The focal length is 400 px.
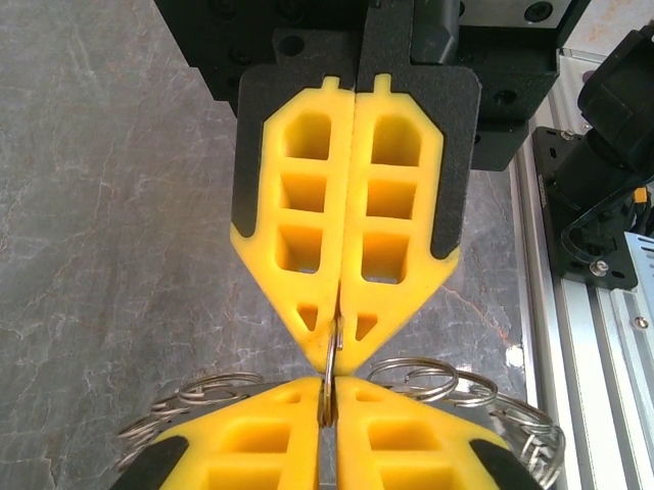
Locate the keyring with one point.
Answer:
(329, 363)

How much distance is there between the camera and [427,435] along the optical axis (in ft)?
0.219

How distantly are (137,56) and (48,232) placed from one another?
25.2 centimetres

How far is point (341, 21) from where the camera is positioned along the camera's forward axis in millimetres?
93

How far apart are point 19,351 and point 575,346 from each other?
1.283 ft

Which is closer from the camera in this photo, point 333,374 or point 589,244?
point 333,374

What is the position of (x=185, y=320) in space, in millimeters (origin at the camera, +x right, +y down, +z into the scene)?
(-96, 52, 281)

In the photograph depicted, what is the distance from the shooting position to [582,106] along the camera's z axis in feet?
1.052

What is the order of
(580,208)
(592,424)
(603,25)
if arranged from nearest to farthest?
(592,424) < (580,208) < (603,25)

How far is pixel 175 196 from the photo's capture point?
34.4cm

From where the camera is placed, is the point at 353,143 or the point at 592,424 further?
the point at 592,424

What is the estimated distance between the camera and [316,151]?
0.097 metres

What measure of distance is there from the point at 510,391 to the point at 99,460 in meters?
0.263

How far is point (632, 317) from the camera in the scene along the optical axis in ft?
1.059

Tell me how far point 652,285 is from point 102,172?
489 millimetres

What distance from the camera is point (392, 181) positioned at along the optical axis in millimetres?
85

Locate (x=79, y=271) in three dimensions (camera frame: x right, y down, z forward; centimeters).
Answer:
(-17.9, 1.8, 29.3)

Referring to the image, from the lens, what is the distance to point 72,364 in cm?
25.5
